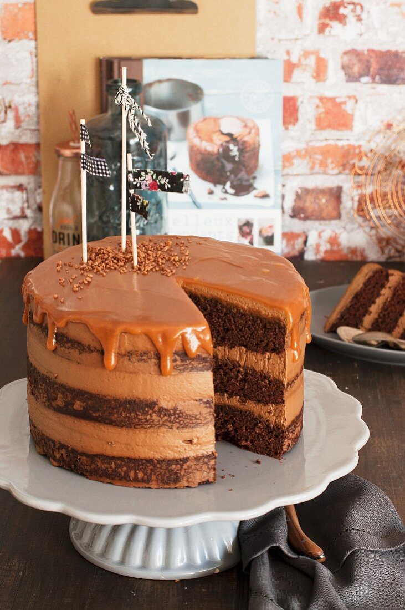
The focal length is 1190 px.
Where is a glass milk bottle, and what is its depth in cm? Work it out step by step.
Pixel: (66, 199)
Edge pixels: (60, 251), (70, 142)
Span in pixels = √((70 - 60)² + (251 - 142)²) = 109 px
True span ≈ 10.7 cm
Depth = focal length × true span / span in pixels = 1190 × 10.7 / 109 = 116.8 cm
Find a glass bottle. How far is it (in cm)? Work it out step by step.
Pixel: (112, 156)
Edge pixels: (118, 233), (120, 79)
Span in pixels = √((120 - 118)² + (233 - 79)²) = 154 px
True span ≈ 14.5 cm
Depth = focal length × true span / span in pixels = 1190 × 14.5 / 154 = 112.0 cm
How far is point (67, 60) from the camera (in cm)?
122.4
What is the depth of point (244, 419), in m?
0.78
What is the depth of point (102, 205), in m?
1.12
